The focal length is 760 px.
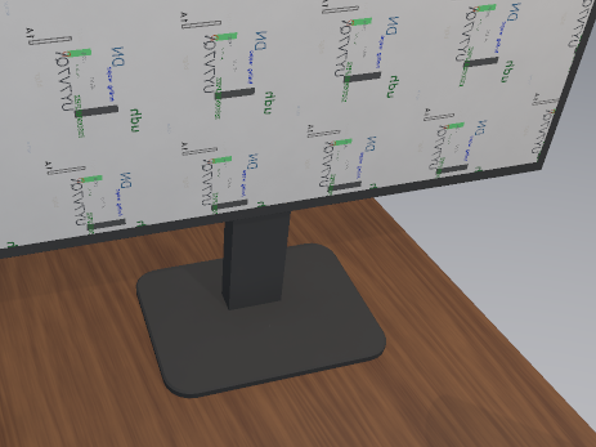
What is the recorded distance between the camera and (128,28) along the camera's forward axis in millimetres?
525

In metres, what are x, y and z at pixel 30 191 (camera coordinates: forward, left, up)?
(0.574, 0.208, 0.025)

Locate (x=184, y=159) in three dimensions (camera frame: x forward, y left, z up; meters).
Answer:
(0.610, 0.091, 0.052)

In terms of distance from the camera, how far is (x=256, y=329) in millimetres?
737

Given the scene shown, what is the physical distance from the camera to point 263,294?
2.482 feet

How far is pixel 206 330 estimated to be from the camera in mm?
729

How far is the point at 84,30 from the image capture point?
1.686ft

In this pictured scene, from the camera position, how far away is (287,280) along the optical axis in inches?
31.35

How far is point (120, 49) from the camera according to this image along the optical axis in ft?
1.75

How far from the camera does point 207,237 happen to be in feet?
2.80

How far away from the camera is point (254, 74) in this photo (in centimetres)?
58.6
